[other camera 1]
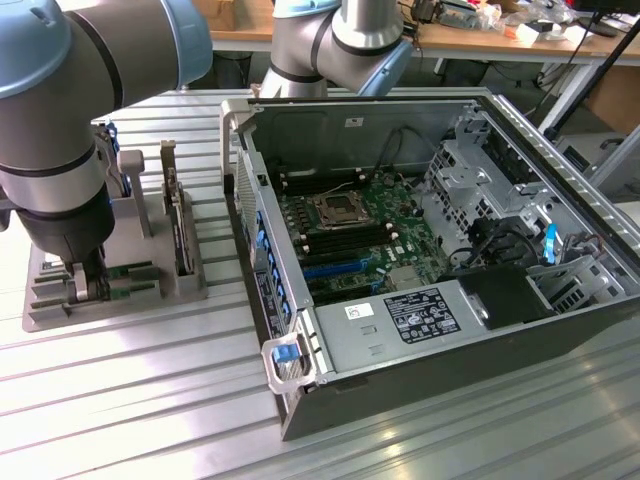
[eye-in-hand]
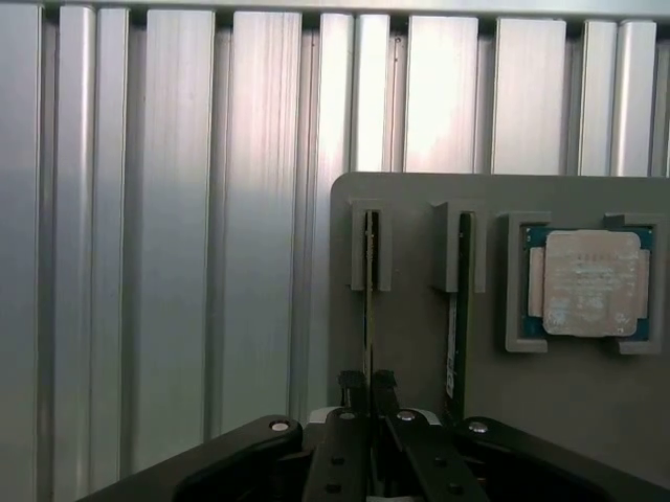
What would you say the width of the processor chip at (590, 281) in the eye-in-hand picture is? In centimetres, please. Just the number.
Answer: 4
